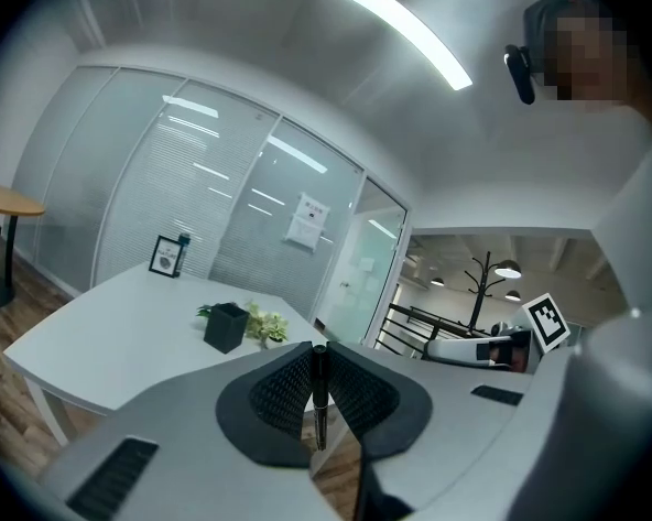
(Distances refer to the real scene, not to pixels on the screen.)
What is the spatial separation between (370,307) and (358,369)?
225.4 centimetres

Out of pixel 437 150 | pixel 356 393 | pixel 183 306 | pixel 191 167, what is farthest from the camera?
pixel 437 150

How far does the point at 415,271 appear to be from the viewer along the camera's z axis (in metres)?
4.443

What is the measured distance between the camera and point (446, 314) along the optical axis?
4284mm

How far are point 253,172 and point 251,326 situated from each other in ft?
4.313

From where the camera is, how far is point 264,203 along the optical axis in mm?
1375

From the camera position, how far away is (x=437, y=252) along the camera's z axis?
14.196 feet

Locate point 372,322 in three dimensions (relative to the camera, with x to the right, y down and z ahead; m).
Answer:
(0.618, 0.812, 2.080)

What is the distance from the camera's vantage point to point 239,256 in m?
1.318

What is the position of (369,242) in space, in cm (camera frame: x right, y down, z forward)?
(62.8, -25.4, 235.5)

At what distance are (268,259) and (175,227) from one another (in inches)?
32.87

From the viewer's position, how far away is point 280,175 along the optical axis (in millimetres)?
1407

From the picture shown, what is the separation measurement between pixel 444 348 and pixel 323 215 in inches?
62.24

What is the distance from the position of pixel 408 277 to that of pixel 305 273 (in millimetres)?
3727

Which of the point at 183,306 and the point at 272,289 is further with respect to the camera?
the point at 272,289

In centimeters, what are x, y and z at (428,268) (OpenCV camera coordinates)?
(320.7, 24.2, 473.7)

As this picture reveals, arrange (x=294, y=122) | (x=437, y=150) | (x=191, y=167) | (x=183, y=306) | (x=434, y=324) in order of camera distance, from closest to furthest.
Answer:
(x=183, y=306)
(x=191, y=167)
(x=294, y=122)
(x=434, y=324)
(x=437, y=150)

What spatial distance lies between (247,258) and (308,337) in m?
0.933

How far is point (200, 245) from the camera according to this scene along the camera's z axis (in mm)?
1151

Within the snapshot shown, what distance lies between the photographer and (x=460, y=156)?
1.796m

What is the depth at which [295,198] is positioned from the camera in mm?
1496

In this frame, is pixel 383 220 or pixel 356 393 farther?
pixel 383 220

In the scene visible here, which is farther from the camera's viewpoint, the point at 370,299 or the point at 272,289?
the point at 370,299
